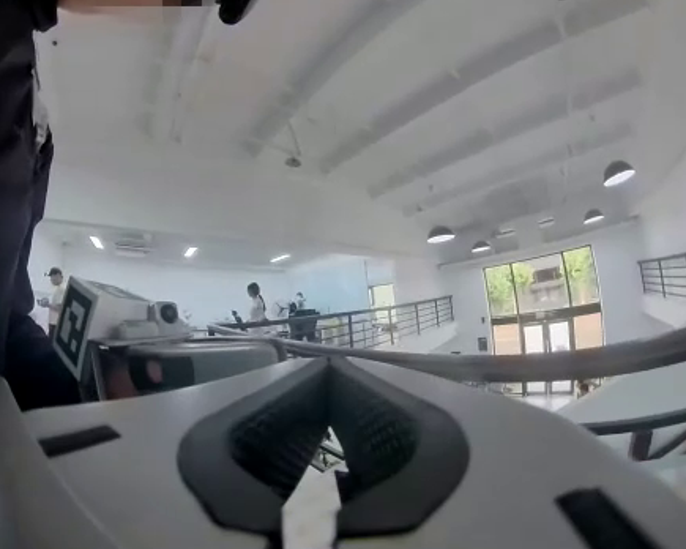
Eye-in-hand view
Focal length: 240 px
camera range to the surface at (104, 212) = 2.14 m
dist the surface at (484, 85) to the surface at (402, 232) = 3.84 m
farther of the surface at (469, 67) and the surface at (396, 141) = the surface at (396, 141)
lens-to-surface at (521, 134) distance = 3.15 m
